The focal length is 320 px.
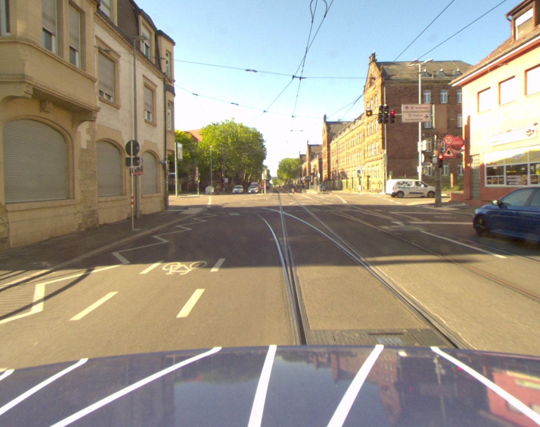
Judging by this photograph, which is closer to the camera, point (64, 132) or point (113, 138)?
point (64, 132)

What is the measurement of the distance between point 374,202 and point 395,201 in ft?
7.83

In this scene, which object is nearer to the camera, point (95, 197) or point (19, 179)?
point (19, 179)

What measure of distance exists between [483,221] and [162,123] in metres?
17.2

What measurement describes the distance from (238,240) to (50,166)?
620 centimetres

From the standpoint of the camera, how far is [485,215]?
8254 mm

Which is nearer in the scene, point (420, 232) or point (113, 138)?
point (420, 232)

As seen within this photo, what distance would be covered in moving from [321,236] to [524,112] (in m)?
12.2

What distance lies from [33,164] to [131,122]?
6.72 meters

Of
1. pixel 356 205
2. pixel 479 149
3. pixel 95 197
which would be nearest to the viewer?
pixel 95 197

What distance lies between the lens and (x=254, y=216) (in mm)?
15638

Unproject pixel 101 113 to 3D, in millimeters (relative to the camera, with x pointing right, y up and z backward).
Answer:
(-6767, 4030, -12459)

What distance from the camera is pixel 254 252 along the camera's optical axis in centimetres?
769

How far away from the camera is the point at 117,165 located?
556 inches

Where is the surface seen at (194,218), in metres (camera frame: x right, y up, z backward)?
(-3.86, -0.19, -16.27)

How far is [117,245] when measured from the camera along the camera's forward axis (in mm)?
9349

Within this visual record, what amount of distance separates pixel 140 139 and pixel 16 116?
316 inches

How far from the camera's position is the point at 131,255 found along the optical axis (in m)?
8.15

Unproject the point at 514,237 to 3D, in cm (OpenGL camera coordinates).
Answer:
(561, -52, -722)

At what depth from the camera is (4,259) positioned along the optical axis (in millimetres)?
7639

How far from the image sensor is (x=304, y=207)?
65.2ft

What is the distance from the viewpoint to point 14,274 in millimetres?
6616

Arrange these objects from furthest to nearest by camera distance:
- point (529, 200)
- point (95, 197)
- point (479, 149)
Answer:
point (479, 149) → point (95, 197) → point (529, 200)
